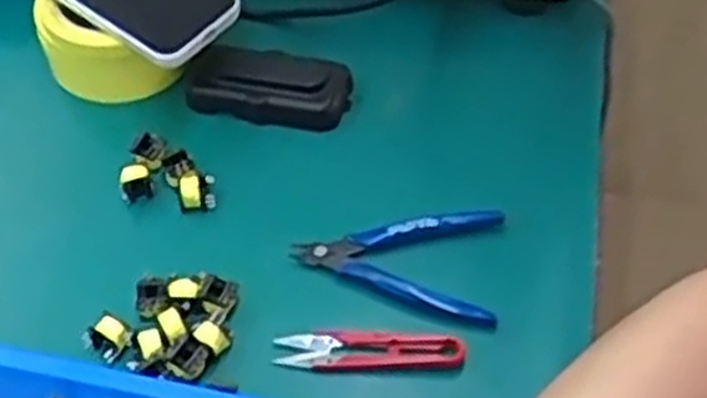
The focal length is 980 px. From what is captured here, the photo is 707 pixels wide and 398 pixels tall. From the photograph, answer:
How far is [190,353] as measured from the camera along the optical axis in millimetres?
527

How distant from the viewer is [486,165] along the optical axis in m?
0.678

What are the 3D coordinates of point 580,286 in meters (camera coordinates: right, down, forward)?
(0.130, 0.051, 0.583)

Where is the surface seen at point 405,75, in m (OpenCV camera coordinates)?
(0.034, -0.082, 0.671)

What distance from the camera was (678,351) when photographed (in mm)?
414

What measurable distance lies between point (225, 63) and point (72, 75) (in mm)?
101

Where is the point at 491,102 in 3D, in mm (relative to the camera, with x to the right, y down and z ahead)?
(94, -65, 699)

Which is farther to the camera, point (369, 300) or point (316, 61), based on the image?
point (316, 61)

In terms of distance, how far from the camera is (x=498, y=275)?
1.895 feet

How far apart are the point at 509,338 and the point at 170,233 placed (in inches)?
8.27

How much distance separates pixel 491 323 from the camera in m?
0.554

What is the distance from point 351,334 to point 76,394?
0.163 metres

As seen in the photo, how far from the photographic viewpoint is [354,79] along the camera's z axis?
2.118 ft

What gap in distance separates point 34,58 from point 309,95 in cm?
20.2

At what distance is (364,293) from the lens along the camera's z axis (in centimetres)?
56.5

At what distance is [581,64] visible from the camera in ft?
2.286

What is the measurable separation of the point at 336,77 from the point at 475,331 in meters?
0.189

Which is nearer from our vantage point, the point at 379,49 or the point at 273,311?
the point at 273,311

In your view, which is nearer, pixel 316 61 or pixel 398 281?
pixel 398 281

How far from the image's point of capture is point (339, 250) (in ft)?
1.893

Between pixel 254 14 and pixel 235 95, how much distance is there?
75mm
